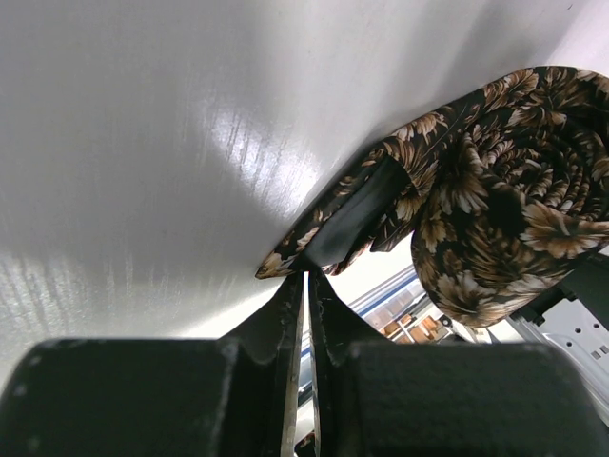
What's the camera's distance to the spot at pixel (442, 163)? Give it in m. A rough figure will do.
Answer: Approx. 0.13 m.
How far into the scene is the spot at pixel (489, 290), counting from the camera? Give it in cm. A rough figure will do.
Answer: Approx. 13 cm.
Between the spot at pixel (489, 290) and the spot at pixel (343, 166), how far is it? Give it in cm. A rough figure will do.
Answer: Approx. 7 cm.
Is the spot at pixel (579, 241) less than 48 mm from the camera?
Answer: No.
